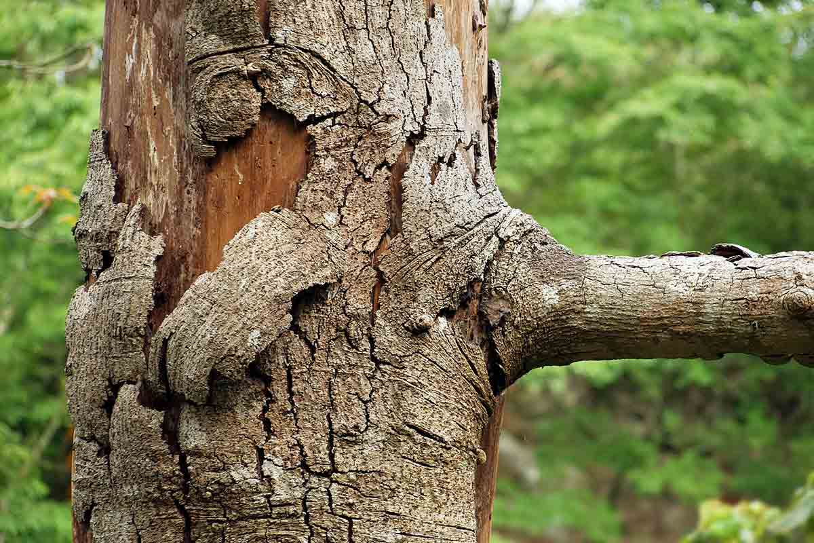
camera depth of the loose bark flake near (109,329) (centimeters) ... 103
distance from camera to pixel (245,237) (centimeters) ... 100
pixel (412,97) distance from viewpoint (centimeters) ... 105
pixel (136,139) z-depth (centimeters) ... 106
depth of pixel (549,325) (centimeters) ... 106
